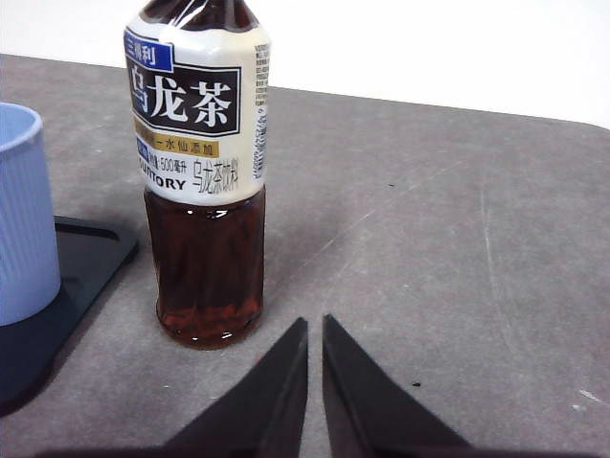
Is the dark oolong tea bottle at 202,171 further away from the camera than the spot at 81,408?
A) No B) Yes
A) No
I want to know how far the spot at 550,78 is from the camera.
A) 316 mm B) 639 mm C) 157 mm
B) 639 mm
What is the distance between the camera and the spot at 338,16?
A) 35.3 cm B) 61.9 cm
B) 61.9 cm
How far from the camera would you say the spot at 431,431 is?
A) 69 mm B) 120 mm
A) 69 mm
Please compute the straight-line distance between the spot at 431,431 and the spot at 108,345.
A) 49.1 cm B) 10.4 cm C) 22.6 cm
C) 22.6 cm
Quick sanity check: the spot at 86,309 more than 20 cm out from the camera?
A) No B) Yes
B) Yes
